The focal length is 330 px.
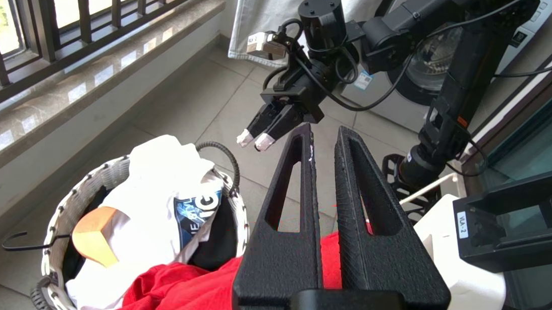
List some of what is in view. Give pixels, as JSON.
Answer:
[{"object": "red garment", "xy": [188, 292]}, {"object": "laundry basket", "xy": [55, 217]}]

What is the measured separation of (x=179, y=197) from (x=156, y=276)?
183mm

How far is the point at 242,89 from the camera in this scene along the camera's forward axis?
153.8 cm

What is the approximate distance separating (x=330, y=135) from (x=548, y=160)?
102.9cm

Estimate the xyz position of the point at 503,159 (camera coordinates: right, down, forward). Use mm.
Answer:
(1186, 24, 1631)

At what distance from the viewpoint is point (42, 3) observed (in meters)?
0.749

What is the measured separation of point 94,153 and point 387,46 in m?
0.987

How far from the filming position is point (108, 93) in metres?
1.005

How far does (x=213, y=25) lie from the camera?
153.9cm

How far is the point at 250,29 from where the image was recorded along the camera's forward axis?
3.192 feet

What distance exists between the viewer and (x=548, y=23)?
1329 millimetres

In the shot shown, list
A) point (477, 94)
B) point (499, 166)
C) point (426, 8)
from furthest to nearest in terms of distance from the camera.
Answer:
point (499, 166) → point (477, 94) → point (426, 8)

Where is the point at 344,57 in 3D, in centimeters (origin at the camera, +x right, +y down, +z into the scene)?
(9.8, -13.8, 45.7)

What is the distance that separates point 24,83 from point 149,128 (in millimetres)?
459

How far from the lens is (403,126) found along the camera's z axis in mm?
1706

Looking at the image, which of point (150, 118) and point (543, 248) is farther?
point (150, 118)

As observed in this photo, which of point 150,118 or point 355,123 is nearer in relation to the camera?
point 150,118

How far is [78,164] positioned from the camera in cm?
102.6
